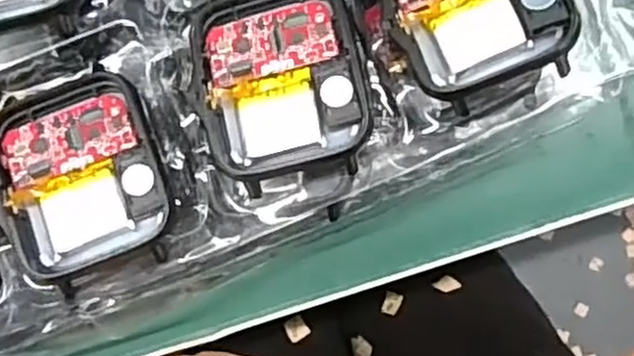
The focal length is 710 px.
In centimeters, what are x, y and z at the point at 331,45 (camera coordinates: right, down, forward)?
(0.3, -3.1, 16.3)

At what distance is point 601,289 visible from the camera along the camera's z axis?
36.26 inches

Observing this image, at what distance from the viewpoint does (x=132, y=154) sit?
162 mm

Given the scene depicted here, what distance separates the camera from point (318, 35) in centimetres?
16.3

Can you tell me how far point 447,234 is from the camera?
0.220 metres

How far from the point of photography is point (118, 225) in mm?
161

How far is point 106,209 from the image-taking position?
162 millimetres

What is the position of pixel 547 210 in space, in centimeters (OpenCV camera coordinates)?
(7.0, 1.0, 21.9)

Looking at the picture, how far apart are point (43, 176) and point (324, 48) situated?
7.1cm

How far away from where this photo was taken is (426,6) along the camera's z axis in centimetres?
16.3

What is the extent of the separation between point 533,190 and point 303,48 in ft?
0.311

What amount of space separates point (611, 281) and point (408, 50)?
2.791ft

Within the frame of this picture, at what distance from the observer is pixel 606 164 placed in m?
0.220

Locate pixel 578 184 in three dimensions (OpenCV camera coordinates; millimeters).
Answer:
(79, 2, 219)

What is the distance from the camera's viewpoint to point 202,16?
0.543 ft
